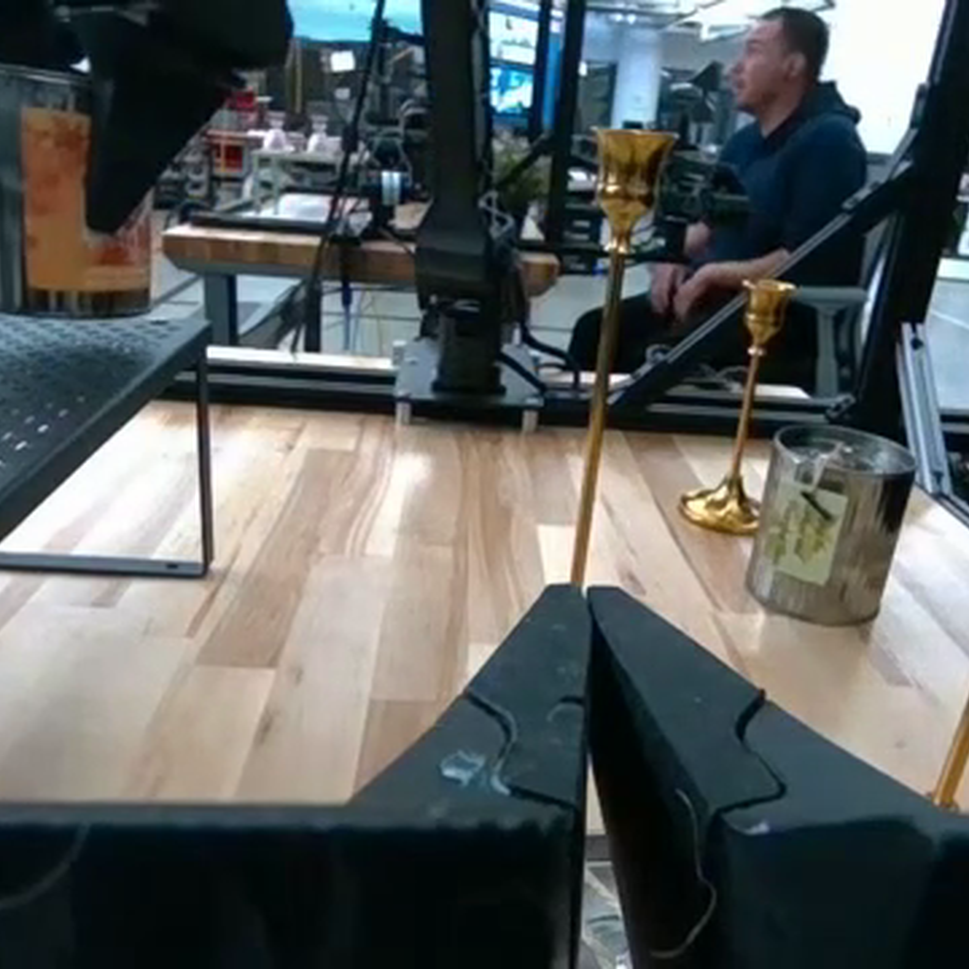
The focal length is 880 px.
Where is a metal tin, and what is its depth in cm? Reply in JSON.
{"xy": [838, 485], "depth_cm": 47.3}
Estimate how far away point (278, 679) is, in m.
0.413
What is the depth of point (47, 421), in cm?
29.7
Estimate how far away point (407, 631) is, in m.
0.465
